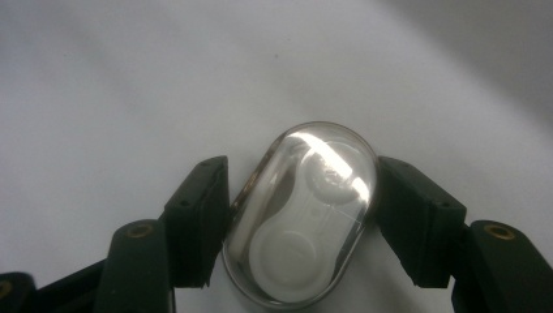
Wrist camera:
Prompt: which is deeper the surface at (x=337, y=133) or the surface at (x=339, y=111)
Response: surface at (x=339, y=111)

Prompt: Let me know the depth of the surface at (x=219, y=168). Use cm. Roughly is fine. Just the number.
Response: 8

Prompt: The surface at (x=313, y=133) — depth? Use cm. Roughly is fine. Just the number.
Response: 9

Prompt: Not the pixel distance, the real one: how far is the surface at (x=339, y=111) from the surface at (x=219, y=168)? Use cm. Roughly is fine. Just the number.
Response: 6

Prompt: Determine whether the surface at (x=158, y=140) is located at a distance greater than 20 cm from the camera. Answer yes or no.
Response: no

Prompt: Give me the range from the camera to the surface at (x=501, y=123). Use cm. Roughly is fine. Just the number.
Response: 12

